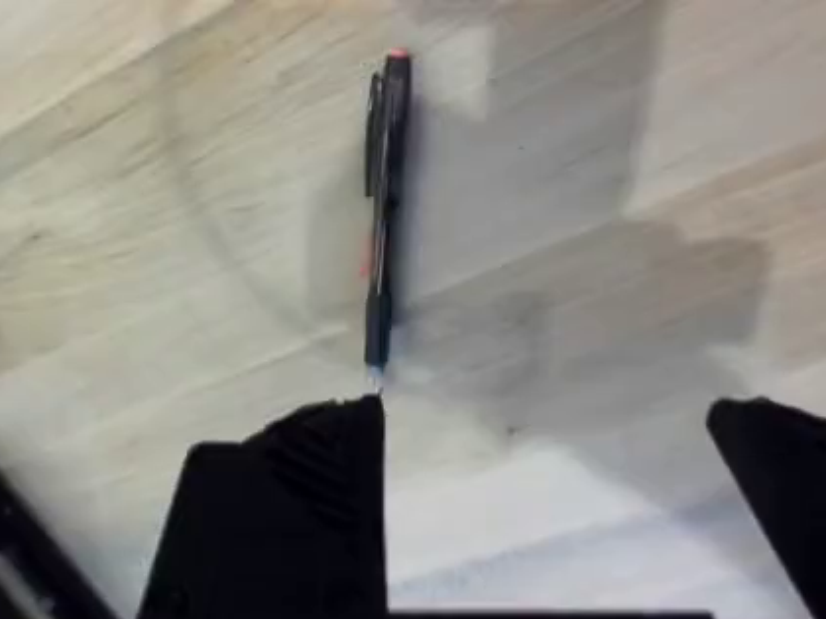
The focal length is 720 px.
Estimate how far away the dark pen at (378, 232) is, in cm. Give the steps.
Real size ≈ 12.9 cm
Opposite edges: (368, 369), (393, 50)
Apparent size = sqrt((393 - 368)^2 + (369 - 50)^2) = 320 px
Depth = focal length * real size / apparent size = 720 * 12.9 / 320 = 29.0 cm
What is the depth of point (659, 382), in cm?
31.2
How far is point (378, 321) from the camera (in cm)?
30.5
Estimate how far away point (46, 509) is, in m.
0.39
